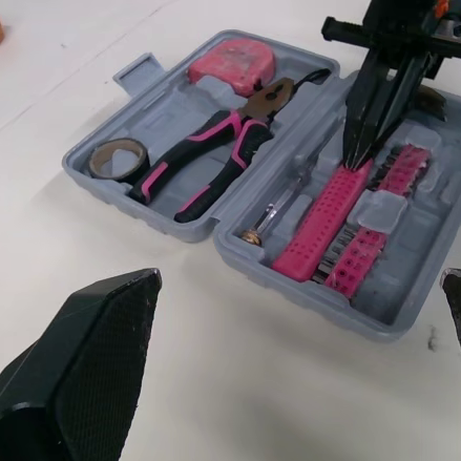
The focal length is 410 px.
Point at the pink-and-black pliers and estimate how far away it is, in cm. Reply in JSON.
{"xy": [181, 155], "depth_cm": 28.5}
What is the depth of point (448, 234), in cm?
23.9
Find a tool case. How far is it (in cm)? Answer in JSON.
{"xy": [434, 243], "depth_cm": 23.8}
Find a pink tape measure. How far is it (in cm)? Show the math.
Pixel: (231, 64)
Edge pixels: (202, 55), (273, 75)
Size in the image = sqrt((273 - 202)^2 + (75 - 55)^2) = 74 px
Actual size ≈ 6.4 cm
Depth = focal length * actual size / size in the image = 410 * 6.4 / 74 = 35.5 cm
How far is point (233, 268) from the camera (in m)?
0.241
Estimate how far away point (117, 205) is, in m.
0.271
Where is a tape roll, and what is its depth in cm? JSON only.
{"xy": [119, 158], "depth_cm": 29.5}
